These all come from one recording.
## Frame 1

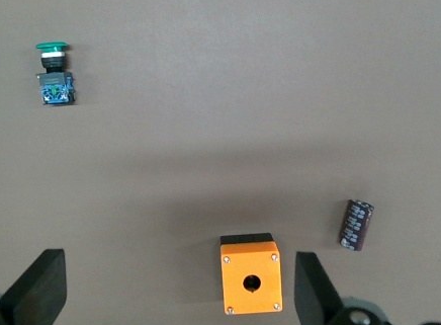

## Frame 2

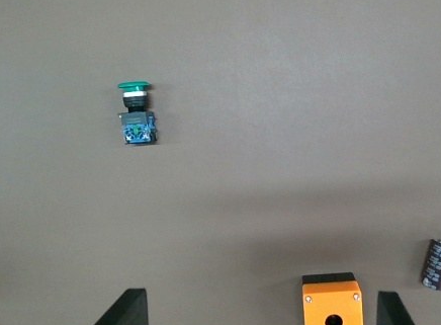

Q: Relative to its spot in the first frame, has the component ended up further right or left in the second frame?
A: right
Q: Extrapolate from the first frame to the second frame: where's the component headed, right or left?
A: right
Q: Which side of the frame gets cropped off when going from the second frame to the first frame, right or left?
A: left
